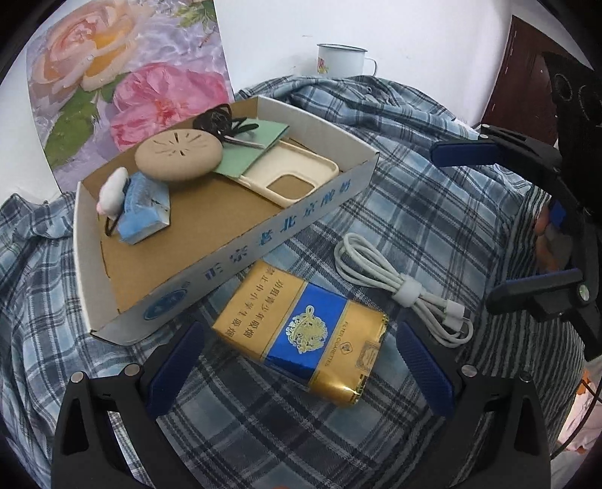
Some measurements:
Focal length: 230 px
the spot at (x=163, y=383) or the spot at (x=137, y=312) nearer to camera the spot at (x=163, y=383)
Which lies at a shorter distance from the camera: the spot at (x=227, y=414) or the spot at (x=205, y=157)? the spot at (x=227, y=414)
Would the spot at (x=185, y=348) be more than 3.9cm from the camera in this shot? yes
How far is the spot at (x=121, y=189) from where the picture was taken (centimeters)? roughly 14.1cm
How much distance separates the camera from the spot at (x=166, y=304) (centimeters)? roughly 11.2cm
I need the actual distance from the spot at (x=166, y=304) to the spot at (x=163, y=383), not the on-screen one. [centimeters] roughly 5.8cm
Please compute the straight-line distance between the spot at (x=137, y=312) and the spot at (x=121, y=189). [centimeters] roughly 11.1cm
